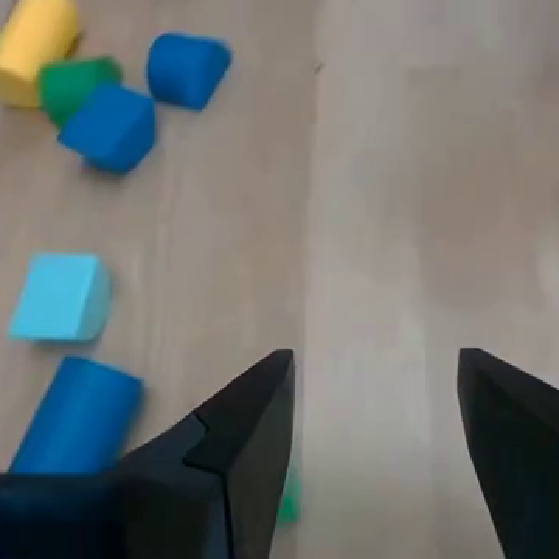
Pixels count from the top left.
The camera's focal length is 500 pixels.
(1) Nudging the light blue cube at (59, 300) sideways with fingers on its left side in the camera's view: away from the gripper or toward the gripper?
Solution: Toward the gripper
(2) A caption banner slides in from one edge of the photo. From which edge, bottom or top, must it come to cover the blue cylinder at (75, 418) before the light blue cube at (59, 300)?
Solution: Bottom
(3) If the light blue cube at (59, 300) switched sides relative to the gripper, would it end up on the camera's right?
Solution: Yes
